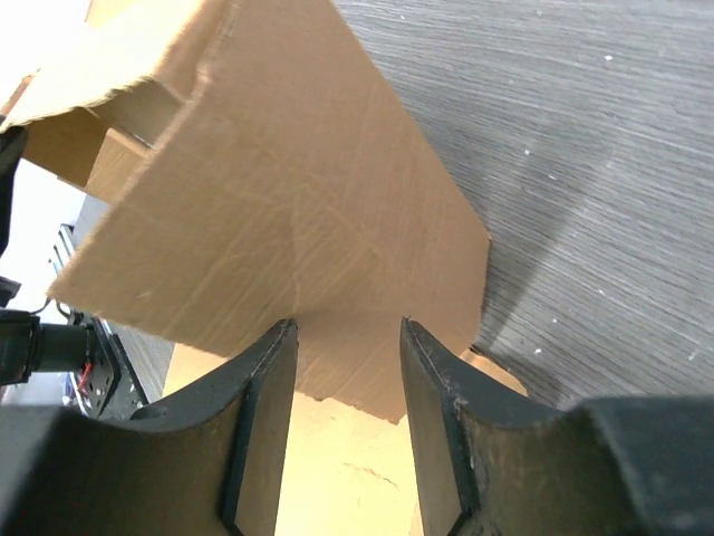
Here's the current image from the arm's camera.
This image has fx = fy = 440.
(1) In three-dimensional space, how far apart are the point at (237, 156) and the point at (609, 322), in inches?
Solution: 7.2
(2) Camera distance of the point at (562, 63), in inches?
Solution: 9.2
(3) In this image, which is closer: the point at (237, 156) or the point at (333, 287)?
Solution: point at (237, 156)
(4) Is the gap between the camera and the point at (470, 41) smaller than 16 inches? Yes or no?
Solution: yes
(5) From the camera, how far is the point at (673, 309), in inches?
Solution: 7.3
